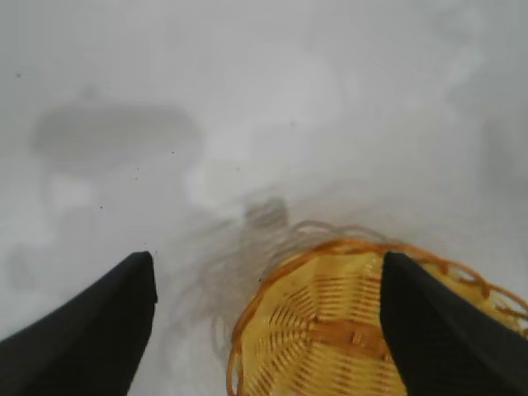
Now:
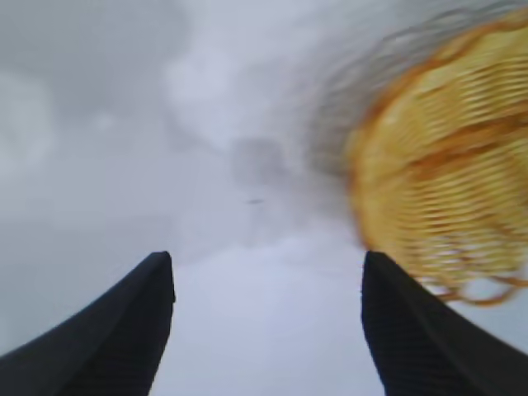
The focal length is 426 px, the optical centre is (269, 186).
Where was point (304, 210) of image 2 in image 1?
hidden
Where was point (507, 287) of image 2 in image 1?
out of view
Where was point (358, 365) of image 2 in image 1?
out of view
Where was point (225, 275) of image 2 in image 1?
out of view
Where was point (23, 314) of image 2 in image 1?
out of view
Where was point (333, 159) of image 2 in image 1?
hidden
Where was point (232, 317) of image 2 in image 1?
out of view
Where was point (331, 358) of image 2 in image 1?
out of view
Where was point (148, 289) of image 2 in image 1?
on the gripper
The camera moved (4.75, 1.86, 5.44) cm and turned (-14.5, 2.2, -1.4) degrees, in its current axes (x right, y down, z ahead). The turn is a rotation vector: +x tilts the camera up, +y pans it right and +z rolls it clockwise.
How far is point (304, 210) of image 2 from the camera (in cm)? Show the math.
In image 1: hidden, so can't triangulate
Depth by eye ≈ 23.1 cm
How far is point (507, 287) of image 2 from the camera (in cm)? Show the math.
In image 1: out of view, so can't triangulate
Depth by eye ≈ 25.8 cm
